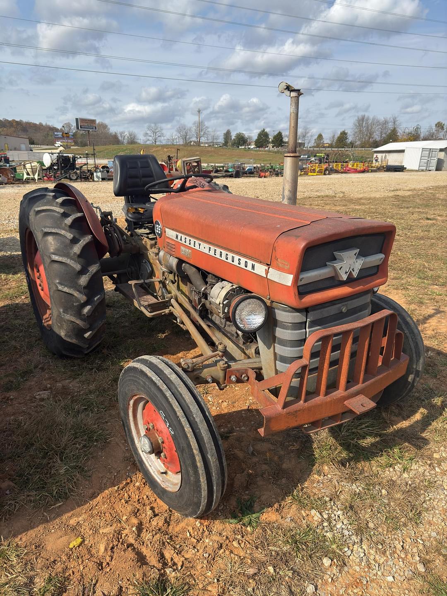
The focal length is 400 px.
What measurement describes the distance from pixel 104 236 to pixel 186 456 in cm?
201

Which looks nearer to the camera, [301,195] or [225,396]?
[225,396]

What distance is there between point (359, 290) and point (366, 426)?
1174 millimetres

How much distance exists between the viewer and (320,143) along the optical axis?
7975 cm

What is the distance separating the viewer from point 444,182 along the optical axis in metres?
26.0

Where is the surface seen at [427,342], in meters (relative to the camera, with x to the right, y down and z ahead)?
(2.00, 0.44, 3.89)

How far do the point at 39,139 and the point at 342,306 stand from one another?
91.4 m

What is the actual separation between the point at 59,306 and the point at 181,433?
1.59 m

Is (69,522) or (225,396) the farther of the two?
(225,396)

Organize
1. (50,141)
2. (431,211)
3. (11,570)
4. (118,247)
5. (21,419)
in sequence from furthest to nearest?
(50,141) > (431,211) > (118,247) > (21,419) > (11,570)

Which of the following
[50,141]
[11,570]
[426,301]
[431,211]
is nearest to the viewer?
[11,570]

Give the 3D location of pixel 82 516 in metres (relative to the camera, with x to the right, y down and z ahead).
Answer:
(-0.74, 1.15, 2.09)

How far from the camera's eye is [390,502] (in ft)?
7.25

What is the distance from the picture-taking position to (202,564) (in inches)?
73.5

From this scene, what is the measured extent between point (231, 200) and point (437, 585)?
2.41 meters

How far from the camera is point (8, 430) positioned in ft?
8.61

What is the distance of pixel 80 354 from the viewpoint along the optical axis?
322 centimetres

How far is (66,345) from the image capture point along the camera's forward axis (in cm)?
311

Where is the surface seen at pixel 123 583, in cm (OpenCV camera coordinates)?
(-44, 127, 177)

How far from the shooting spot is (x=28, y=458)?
7.84 feet

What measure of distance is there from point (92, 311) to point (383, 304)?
212 centimetres

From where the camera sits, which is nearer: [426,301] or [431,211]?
[426,301]

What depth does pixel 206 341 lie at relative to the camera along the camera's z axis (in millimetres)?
2891
